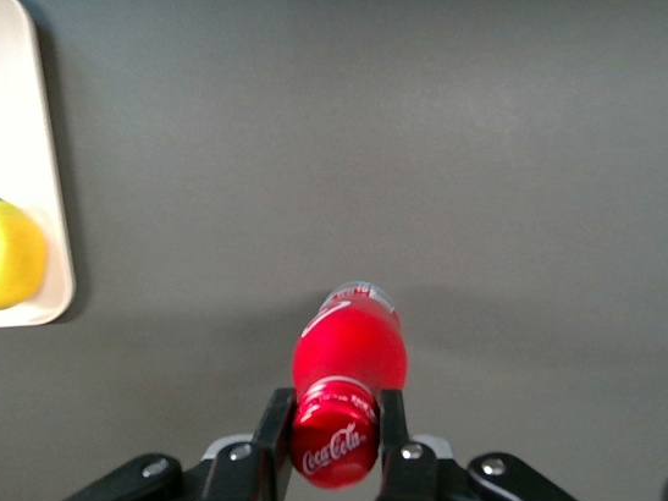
- the spot at pixel [508, 375] z distance from camera: 382 millimetres
- camera depth of the bottle at [348, 351]: 175 millimetres
- farther item, the lemon at [3, 255] vs the red cap at [335, 436]: the lemon
- Distance (the red cap at [335, 436], the lemon at [3, 255]): 326 millimetres
- the bottle at [348, 351]–the spot at pixel [649, 373] distance: 331 millimetres
- Distance (the spot at pixel [59, 7], the spot at pixel [508, 375]): 462 millimetres
- lens-to-spot at pixel [500, 91] distance: 358 millimetres
